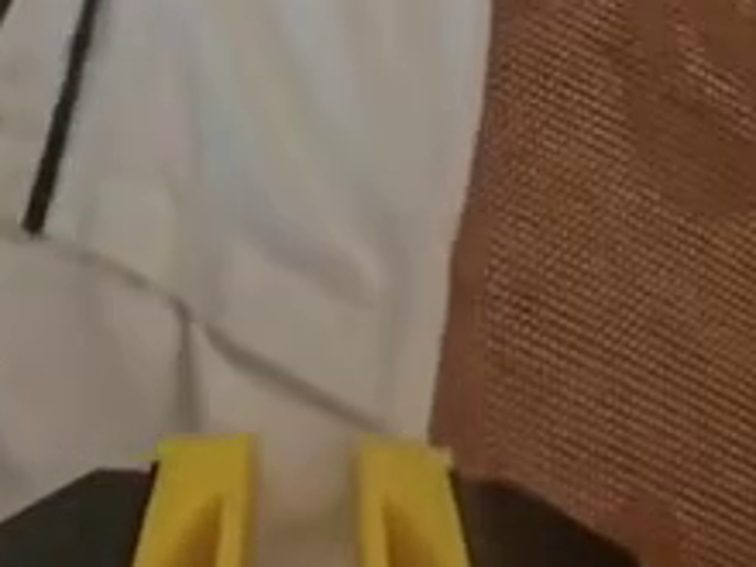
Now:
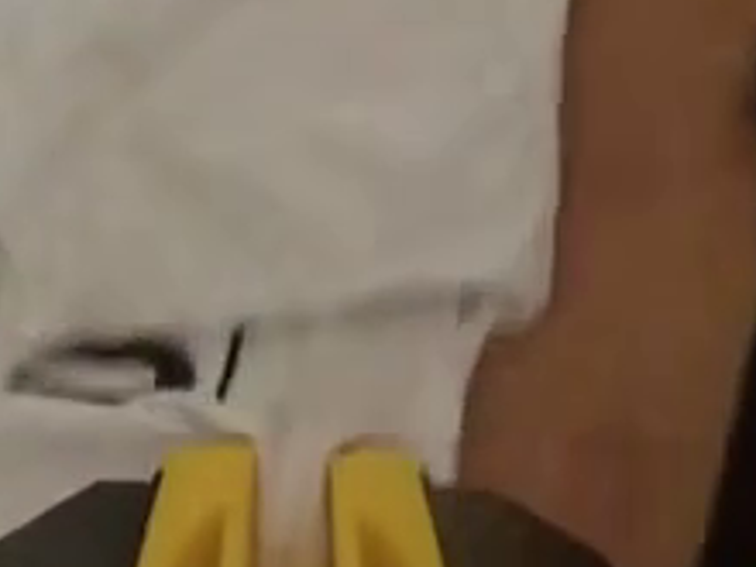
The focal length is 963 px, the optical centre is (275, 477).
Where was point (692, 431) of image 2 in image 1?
out of view
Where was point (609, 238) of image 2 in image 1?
[669, 236]
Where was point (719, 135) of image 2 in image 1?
out of view
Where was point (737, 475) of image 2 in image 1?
out of view
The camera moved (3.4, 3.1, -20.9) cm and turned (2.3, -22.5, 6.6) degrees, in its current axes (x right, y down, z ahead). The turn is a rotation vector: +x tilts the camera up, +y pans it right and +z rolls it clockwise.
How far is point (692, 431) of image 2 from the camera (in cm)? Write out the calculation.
Same point in image 1: out of view, so can't triangulate
Depth by eye ≈ 37.5 cm
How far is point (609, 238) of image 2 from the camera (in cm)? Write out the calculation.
Same point in image 1: (669, 236)
Lens distortion: too large to triangulate
Depth by eye ≈ 38.8 cm
